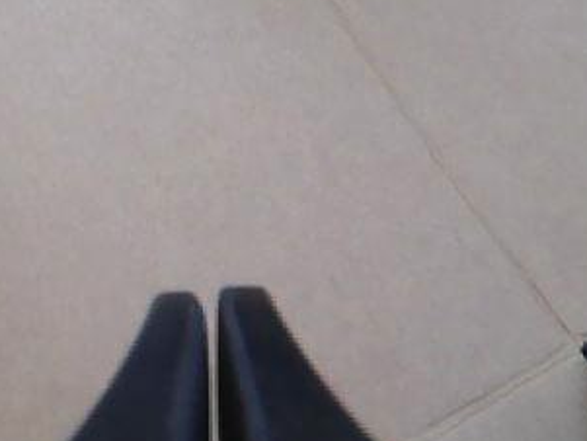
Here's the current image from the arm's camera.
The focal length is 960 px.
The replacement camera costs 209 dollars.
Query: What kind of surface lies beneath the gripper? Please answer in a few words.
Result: A tiled surface
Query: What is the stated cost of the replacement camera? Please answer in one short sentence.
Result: The replacement camera costs 209 dollars.
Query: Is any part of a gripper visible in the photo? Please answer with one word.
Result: Yes
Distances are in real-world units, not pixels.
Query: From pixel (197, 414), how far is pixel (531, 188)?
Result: 9.6 inches
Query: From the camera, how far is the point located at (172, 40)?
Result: 13.1 inches
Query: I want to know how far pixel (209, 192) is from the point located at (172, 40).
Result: 2.5 inches
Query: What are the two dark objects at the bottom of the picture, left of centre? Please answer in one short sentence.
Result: They are the fingers of a gripper.
